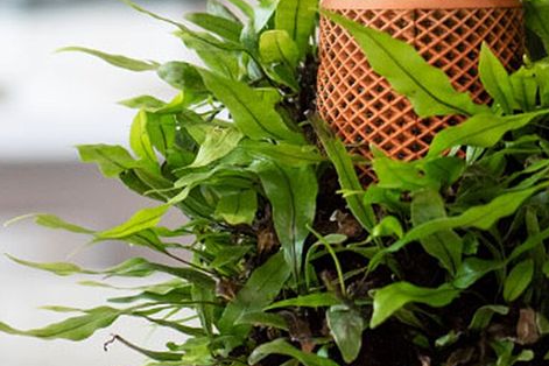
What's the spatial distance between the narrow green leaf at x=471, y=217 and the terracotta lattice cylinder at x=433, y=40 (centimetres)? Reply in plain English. Approximately 12.4 centimeters.
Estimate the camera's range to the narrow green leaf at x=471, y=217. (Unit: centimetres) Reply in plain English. The narrow green leaf at x=471, y=217 sits about 112.9 centimeters away.
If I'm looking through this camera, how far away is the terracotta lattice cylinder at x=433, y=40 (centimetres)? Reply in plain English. Looks like 121.3 centimeters.
